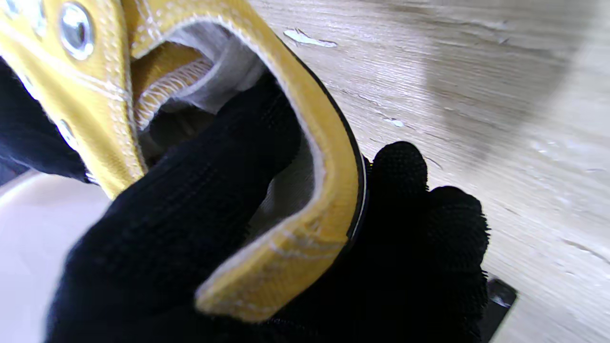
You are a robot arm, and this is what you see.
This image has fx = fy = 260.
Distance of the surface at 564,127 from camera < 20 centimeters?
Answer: Yes
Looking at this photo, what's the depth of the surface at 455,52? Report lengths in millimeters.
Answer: 88 millimeters
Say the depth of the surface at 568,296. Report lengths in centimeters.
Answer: 12.7 centimeters
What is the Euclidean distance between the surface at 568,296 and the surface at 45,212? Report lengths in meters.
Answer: 0.913 meters
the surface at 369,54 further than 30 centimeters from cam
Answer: No
